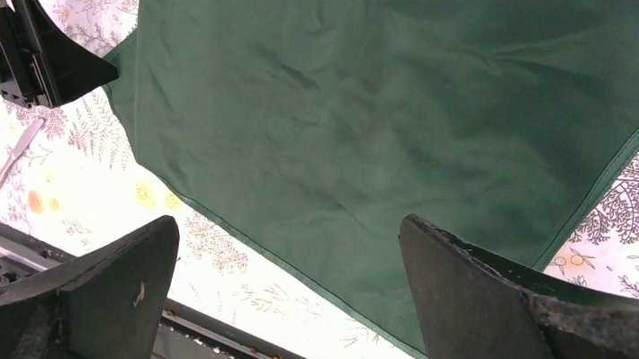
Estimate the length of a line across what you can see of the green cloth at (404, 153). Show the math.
Real size ≈ 41.7 cm
Edges: (134, 153), (634, 153)
Size in pixels = 634 − 134 = 500 px
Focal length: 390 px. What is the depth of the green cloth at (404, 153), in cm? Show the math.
Depth = focal length × real size / size in pixels = 390 × 41.7 / 500 = 32.5 cm
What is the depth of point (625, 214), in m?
0.233
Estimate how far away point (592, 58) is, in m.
0.227
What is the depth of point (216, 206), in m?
0.381
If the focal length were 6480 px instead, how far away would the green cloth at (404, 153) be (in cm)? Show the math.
Depth = focal length × real size / size in pixels = 6480 × 41.7 / 500 = 540.4 cm
